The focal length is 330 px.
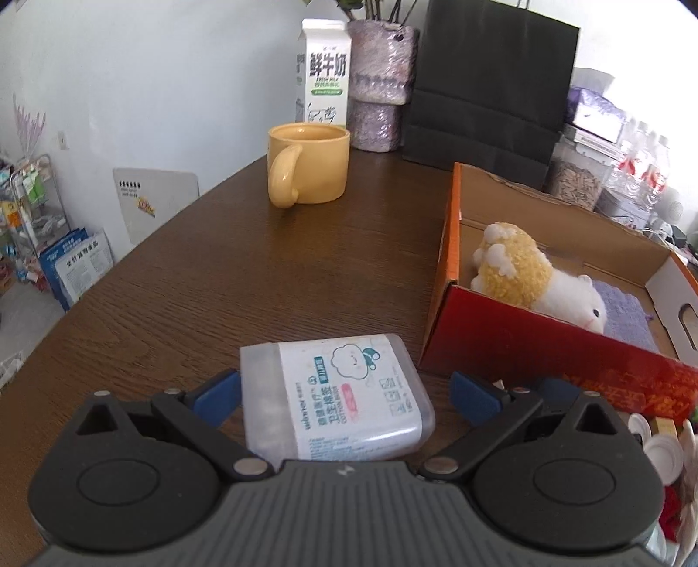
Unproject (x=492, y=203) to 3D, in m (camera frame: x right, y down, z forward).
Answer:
(0.165, -0.099, 0.333)

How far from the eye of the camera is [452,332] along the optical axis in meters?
0.170

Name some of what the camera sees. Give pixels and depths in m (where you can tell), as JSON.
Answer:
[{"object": "clear cotton-swab box", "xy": [336, 384]}, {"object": "black paper bag", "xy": [493, 83], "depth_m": 0.405}, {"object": "yellow mug", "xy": [308, 164], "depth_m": 0.327}, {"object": "purple cloth", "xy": [624, 310], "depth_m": 0.252}, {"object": "brown table", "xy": [196, 284], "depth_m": 0.249}, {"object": "milk carton", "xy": [325, 70], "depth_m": 0.422}]

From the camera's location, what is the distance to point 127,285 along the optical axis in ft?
0.786

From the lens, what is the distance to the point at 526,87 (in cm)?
38.6

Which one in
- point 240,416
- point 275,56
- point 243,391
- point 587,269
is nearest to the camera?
point 243,391

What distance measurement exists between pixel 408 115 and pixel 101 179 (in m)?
1.131

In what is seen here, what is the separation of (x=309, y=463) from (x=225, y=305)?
0.193 metres

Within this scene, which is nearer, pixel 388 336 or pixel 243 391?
pixel 243 391

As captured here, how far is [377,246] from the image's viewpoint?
0.309 meters

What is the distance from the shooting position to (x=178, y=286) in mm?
244

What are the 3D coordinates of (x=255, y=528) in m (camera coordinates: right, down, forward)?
(-0.015, 0.039, 0.041)

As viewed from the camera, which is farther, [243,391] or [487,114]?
[487,114]

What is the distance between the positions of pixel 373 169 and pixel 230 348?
1.223 feet

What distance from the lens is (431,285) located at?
0.887 feet

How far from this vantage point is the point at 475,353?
0.175 metres

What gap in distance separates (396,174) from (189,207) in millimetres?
298

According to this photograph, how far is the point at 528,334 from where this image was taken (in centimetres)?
15.2
